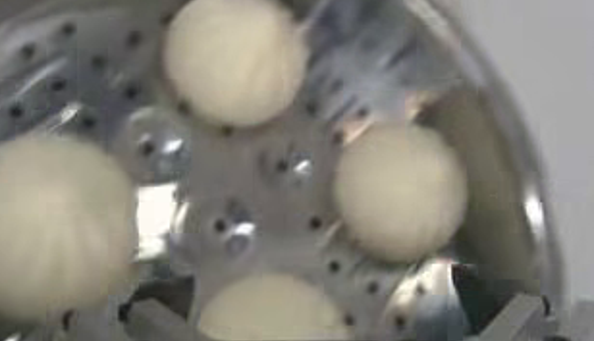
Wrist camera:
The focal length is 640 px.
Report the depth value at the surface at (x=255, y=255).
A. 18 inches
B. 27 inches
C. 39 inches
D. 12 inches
D. 12 inches
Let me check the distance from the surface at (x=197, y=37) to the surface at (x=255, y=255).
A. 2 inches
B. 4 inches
B. 4 inches
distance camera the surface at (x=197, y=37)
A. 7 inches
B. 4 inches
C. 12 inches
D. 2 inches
C. 12 inches
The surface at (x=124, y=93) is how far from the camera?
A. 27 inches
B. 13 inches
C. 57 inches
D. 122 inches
B. 13 inches
